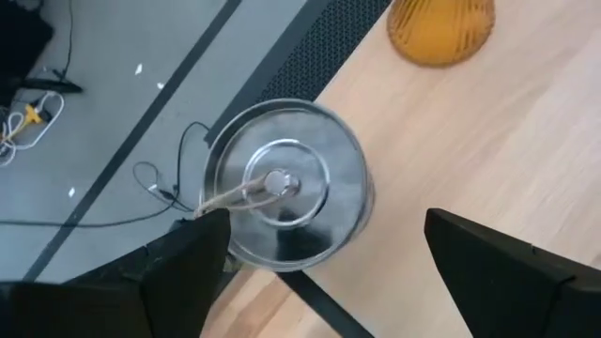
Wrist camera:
[request] Need depth of the gripped tin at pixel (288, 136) from the camera.
[reply] The gripped tin is at a depth of 5.4 inches.
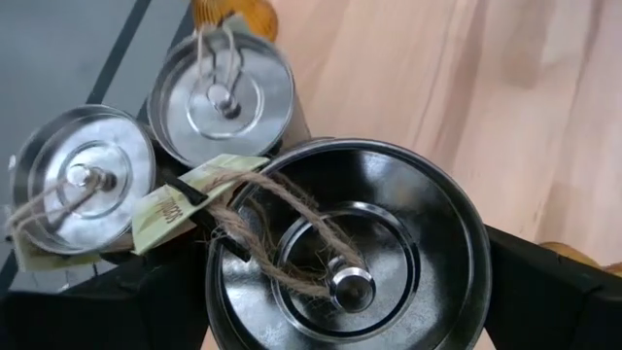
[request] Need depth of the paper tag at pixel (162, 210) from the camera.
[reply] The paper tag at pixel (162, 210) is at a depth of 3.3 inches.
